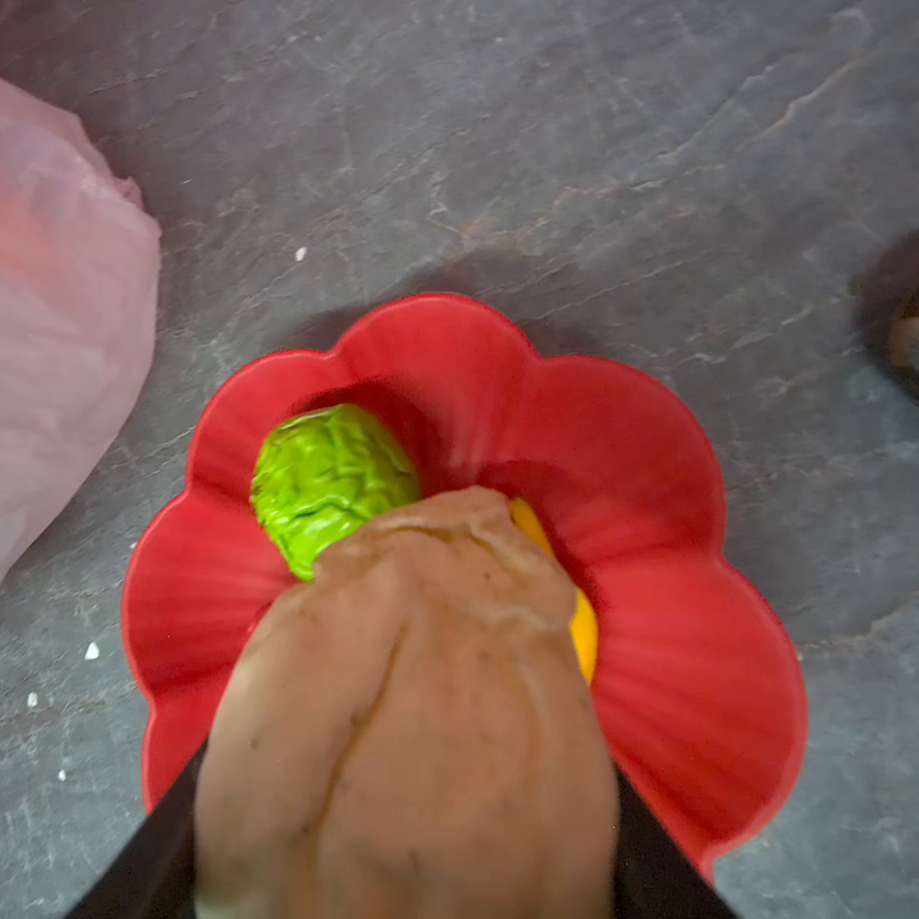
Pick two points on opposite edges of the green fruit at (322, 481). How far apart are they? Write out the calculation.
Physical size ≈ 6.1 cm
Opposite edges: (262, 525), (389, 433)
Size in pixels = sqrt((389 - 262)^2 + (525 - 433)^2) = 157 px
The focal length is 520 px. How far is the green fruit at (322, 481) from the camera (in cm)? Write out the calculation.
Distance = focal length * physical size / size in pixels = 520 * 6.1 / 157 = 20.2 cm
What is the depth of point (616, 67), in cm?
25.7
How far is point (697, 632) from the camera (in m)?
0.18
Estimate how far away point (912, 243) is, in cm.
21.1
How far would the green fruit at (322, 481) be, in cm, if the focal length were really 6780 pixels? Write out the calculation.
Distance = focal length * physical size / size in pixels = 6780 * 6.1 / 157 = 263.4 cm
